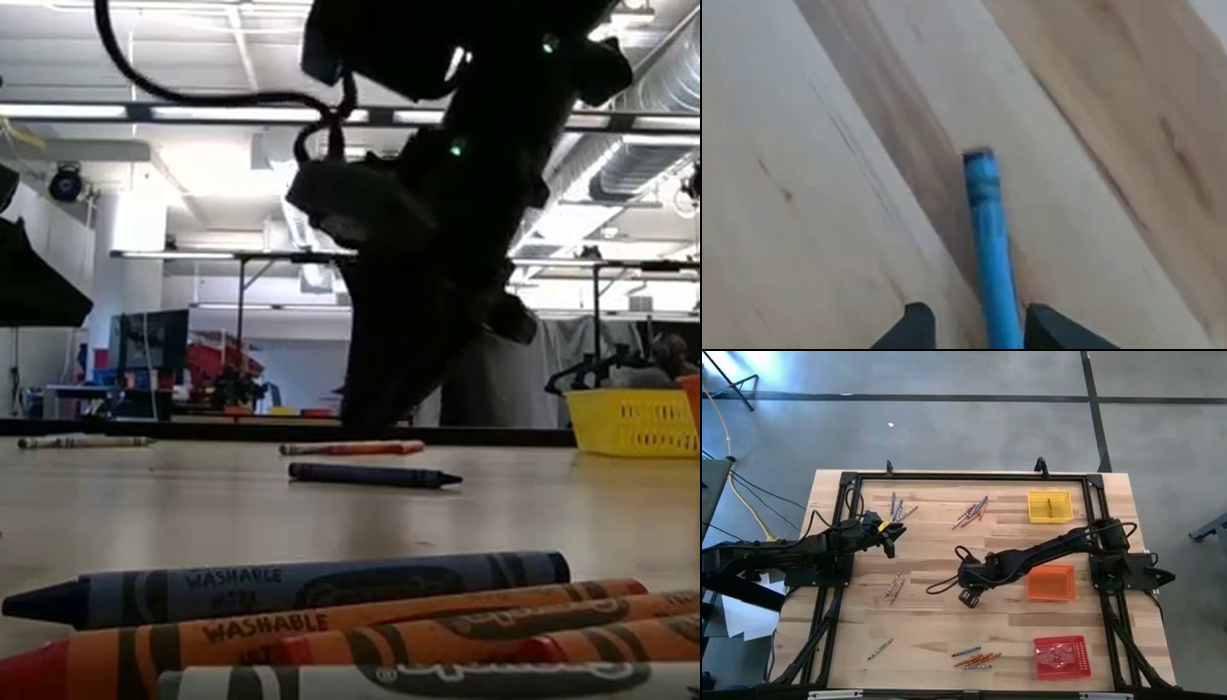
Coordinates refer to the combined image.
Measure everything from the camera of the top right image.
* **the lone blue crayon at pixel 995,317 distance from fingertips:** 2.0 centimeters
